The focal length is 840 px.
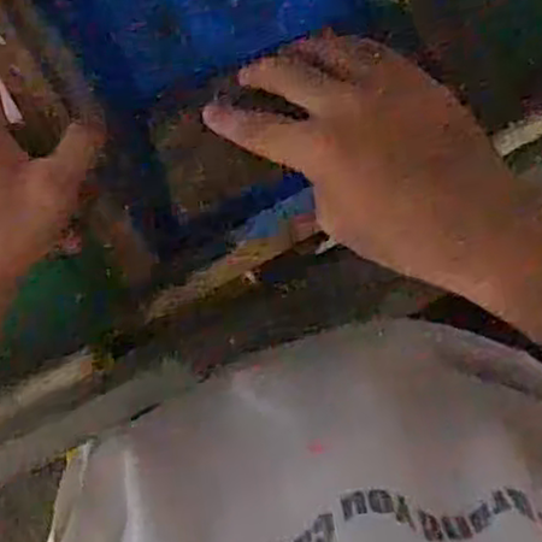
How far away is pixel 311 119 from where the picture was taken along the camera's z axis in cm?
41.7

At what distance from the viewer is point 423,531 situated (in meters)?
0.327

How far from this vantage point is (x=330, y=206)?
1.370ft

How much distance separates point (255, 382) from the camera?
45.9cm

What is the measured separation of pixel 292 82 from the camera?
1.403ft

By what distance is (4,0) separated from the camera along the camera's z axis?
1.460 ft

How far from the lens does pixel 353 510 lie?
0.332m
